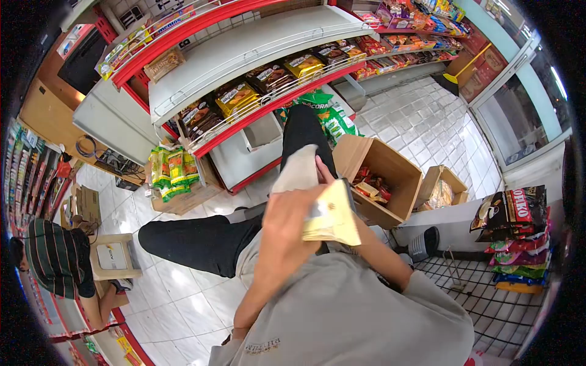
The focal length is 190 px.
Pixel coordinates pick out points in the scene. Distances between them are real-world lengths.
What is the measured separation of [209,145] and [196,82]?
280 millimetres

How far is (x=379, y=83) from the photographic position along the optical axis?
4.465 feet

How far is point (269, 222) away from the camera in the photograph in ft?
0.807

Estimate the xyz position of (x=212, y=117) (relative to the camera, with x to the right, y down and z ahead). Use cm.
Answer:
(-27.1, -22.1, 57.6)

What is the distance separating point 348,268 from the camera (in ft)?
1.279

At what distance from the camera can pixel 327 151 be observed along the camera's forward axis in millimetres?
668

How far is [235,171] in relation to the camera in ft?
3.363

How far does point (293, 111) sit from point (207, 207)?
2.752ft

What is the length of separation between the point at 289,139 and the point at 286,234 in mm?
516

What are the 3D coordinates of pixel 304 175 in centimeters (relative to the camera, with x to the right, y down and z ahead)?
(2.5, -1.3, 37.1)

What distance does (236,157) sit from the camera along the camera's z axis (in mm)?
1032

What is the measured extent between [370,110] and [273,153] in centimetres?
96.8

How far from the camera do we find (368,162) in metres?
0.995

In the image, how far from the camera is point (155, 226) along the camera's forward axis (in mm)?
555

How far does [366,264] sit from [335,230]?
10.96 inches

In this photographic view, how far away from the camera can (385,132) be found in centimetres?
133.8

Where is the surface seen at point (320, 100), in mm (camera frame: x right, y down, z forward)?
(140, -394, 837)
